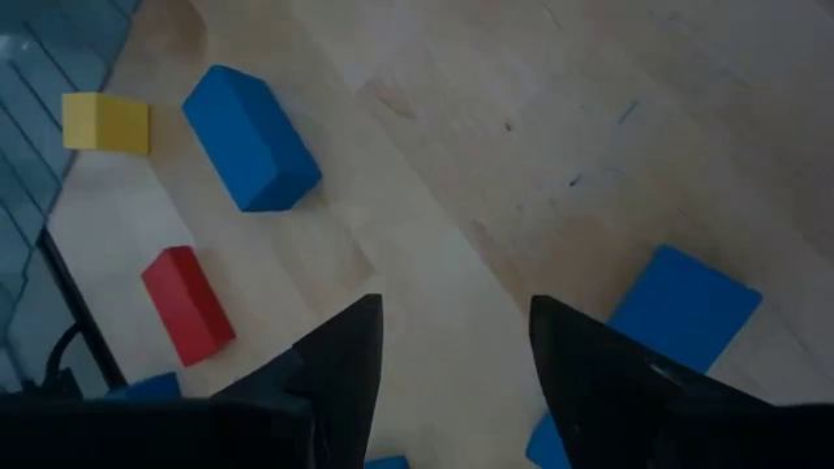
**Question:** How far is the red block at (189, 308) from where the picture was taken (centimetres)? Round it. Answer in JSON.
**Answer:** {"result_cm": 22}

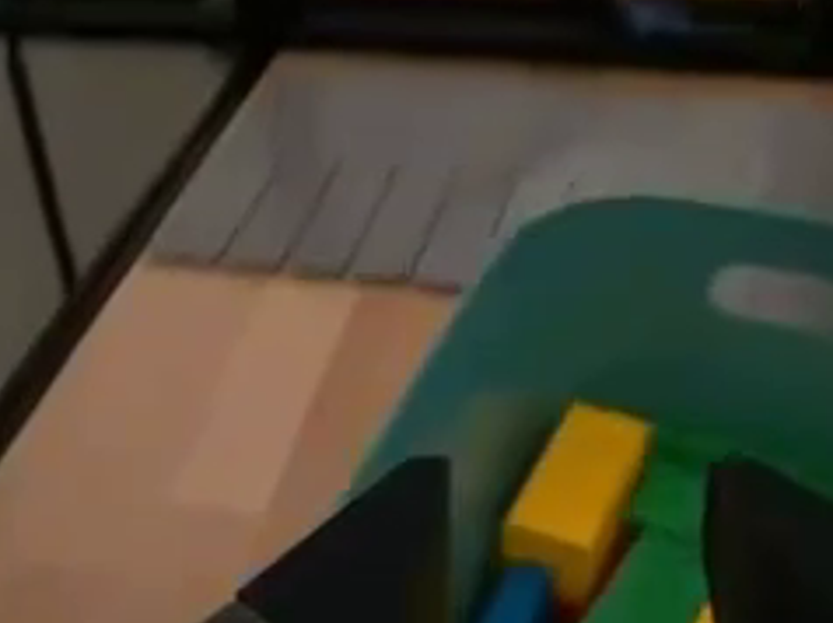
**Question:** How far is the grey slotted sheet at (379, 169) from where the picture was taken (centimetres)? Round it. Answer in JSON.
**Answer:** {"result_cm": 62}

